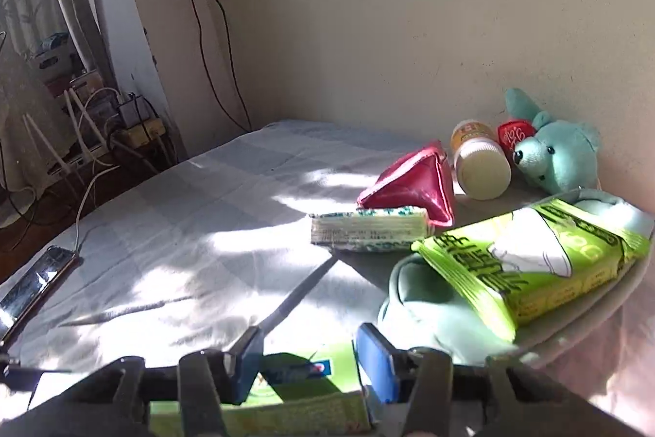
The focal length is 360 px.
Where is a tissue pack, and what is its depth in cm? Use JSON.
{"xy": [368, 233], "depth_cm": 22.4}
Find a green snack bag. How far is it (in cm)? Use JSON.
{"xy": [528, 262], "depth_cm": 16.5}
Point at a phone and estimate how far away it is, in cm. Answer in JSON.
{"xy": [30, 291], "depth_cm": 33.3}
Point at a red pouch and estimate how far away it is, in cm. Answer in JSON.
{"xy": [417, 189], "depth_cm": 24.4}
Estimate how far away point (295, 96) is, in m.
0.574
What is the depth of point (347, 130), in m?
0.515
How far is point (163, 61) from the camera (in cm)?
59.2
